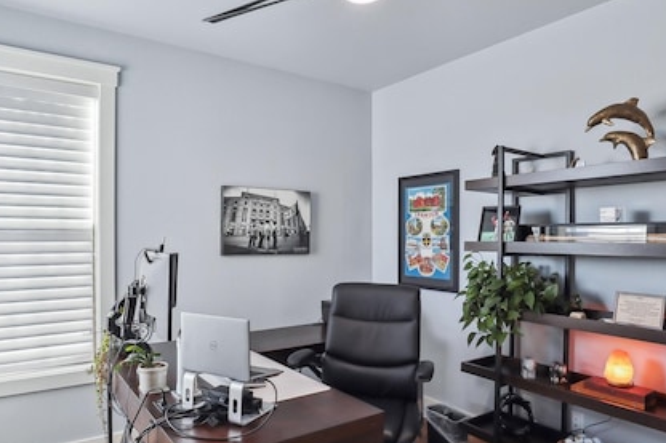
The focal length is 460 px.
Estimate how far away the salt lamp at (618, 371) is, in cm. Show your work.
Edges: (619, 349), (619, 387)
True span ≈ 19.4 cm
Span in the image = 387 − 349 = 38 px
Distance from the camera = focal length × true span ÷ span in the image = 460 × 19.4 ÷ 38 = 234.8 cm
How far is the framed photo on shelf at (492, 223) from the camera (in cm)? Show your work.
Edges: (479, 223), (519, 223)
True span ≈ 24.6 cm
Span in the image = 519 − 479 = 40 px
Distance from the camera = focal length × true span ÷ span in the image = 460 × 24.6 ÷ 40 = 282.9 cm
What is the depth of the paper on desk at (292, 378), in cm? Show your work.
Edges: (250, 354), (329, 390)
True span ≈ 36.1 cm
Span in the image = √((329 − 250)² + (390 − 354)²) = 87 px
Distance from the camera = focal length × true span ÷ span in the image = 460 × 36.1 ÷ 87 = 190.9 cm
